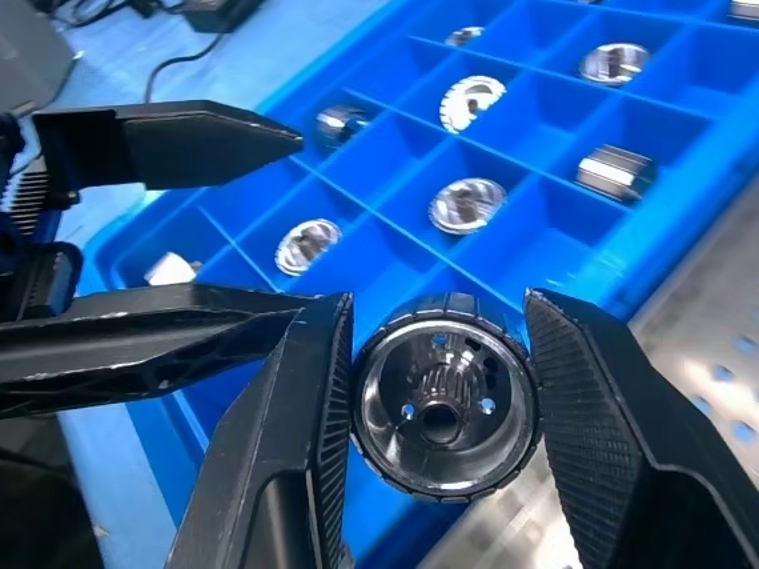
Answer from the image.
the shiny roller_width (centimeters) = 3.5
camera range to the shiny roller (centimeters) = 9.2
